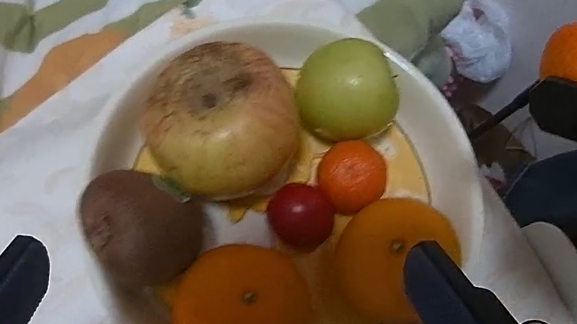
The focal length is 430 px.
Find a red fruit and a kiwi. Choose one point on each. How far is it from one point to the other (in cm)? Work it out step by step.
Red fruit: pixel (301, 215), depth ≈ 18.6 cm
Kiwi: pixel (145, 231), depth ≈ 15.7 cm
Offset across the image ≈ 6.5 cm
Depth offset = 18.6 − 15.7 = 2.9 cm
Straight-line distance = √(offset across the image² + depth offset²) = √(6.5² + 2.9²) = 7.1 cm
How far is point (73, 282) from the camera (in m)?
0.199
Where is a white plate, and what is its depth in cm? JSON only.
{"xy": [435, 132], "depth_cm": 21.5}
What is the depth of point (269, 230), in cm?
20.9
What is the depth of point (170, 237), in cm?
16.2
